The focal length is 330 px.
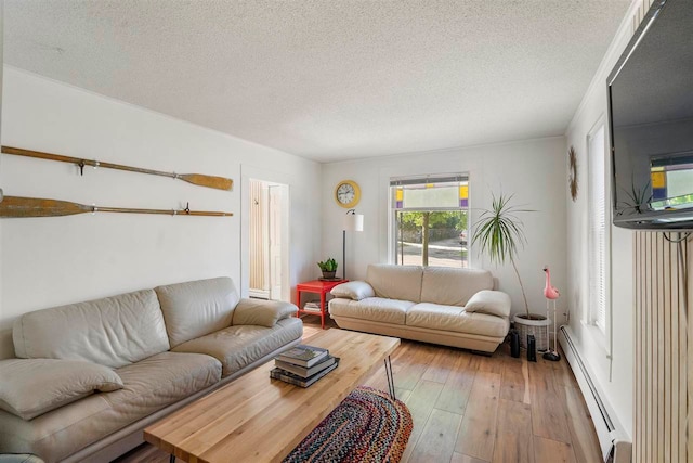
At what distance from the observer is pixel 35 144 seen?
2.22 meters

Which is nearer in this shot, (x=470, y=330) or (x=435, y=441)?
(x=435, y=441)

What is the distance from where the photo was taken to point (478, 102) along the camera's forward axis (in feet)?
9.00

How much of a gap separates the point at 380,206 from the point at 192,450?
384 cm

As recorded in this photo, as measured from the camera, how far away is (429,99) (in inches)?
105

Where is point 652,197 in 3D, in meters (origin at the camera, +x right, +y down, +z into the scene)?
(1.02, -0.11, 1.12)

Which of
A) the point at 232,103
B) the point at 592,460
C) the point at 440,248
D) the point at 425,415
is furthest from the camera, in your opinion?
the point at 440,248

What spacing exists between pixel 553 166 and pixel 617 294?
2.32m

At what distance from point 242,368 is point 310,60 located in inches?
87.8

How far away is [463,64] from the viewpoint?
83.0 inches

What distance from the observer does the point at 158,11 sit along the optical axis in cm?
160

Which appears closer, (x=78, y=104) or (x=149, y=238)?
(x=78, y=104)

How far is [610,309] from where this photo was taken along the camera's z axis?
2.02m

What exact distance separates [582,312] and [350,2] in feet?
10.0

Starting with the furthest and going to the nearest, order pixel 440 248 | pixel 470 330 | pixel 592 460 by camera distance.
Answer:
1. pixel 440 248
2. pixel 470 330
3. pixel 592 460

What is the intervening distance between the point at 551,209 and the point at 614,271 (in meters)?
2.05

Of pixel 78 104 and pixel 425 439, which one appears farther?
pixel 78 104

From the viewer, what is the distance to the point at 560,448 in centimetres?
196

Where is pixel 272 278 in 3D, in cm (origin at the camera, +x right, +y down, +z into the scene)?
(-124, 78, 561)

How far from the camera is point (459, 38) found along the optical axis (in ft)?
5.97

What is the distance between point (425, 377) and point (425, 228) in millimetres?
2142

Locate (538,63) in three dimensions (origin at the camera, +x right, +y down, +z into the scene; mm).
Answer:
(1213, -1059, 2113)

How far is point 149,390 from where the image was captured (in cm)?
194
